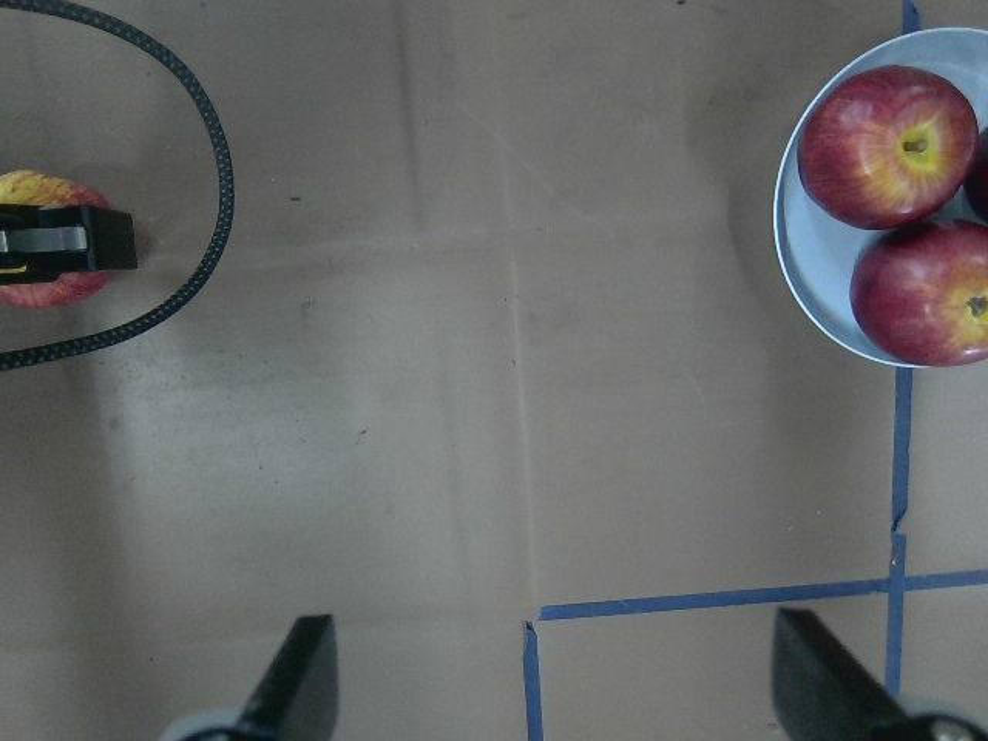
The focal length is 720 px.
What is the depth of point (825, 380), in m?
0.430
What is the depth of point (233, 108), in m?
0.396
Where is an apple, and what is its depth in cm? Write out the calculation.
Location: (889, 142)
Opposite edges: (832, 90), (944, 203)
Size in the image = sqrt((944 - 832)^2 + (203 - 90)^2) = 159 px
True size: about 7.7 cm
Depth = focal length * true size / size in the image = 720 * 7.7 / 159 = 34.9 cm
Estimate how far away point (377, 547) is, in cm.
44.6
